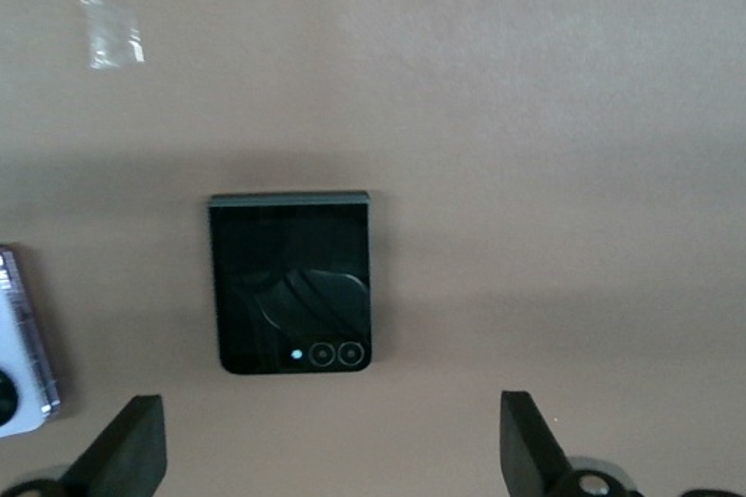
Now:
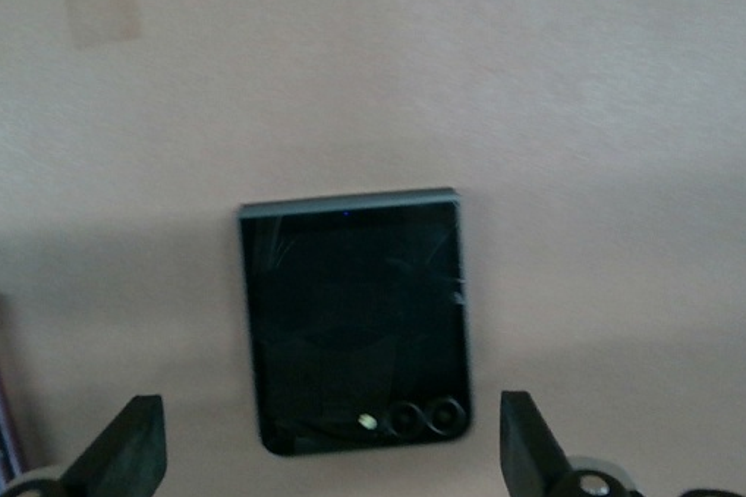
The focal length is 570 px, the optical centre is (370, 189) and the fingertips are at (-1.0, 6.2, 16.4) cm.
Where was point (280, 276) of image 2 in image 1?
[238, 249]
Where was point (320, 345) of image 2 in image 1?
[266, 300]
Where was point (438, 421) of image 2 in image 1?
[347, 357]
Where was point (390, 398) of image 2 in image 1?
[313, 339]
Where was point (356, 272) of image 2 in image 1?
[294, 249]
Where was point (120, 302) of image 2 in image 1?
[121, 259]
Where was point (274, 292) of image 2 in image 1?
[234, 261]
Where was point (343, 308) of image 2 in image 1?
[283, 274]
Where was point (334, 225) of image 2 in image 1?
[279, 215]
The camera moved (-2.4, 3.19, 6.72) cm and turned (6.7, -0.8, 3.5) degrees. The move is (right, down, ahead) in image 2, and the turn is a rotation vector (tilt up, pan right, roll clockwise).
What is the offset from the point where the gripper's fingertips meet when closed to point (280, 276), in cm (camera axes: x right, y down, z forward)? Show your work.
Match in image 1: (238, 249)
Lens distortion: small
Corrected for the turn = (238, 249) rotated by (-6.7, 0.8, -3.5) degrees = (250, 325)
Shift in y = 325 - 276 = 49 px
Pixels from centre = 325 - 189 = 136 px
Depth = (focal length * move down - pixels from centre * move ahead) / shift = (570 * 3.19 - 136 * 6.72) / 49 = (1818.3 - 913.92) / 49 = 904.38 / 49 = 18.5 cm
Right of the camera = (x - centre x) * depth / focal length = (280 - 370) * 18.5 / 570 = -2.9 cm
Down from the camera = (y - centre y) * depth / focal length = (276 - 189) * 18.5 / 570 = 2.8 cm
Offset = (right, down, depth) - fingertips = (-2.9, 2.8, 18.5) - (-1.0, 6.2, 16.4) = (-1.9, -3.4, 2.1) cm
Between the fingers? no
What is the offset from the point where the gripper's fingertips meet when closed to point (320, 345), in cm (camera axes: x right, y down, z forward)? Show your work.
Match in image 1: (266, 300)
Lens distortion: small
Corrected for the turn = (266, 300) rotated by (-6.7, 0.8, -3.5) degrees = (280, 377)
Shift in x = 280 - 320 = -40 px
Pixels from centre = 280 - 370 = -90 px
Depth = (focal length * move right - pixels from centre * move ahead) / shift = (570 * (-2.4) - (-90) * 6.72) / (-40) = (-1368 - (-604.8)) / (-40) = -763.2 / (-40) = 19.1 cm
Right of the camera = (x - centre x) * depth / focal length = (320 - 370) * 19.1 / 570 = -1.7 cm
Down from the camera = (y - centre y) * depth / focal length = (345 - 189) * 19.1 / 570 = 5.2 cm
Offset = (right, down, depth) - fingertips = (-1.7, 5.2, 19.1) - (-1.0, 6.2, 16.4) = (-0.7, -1.0, 2.7) cm
Between the fingers? no
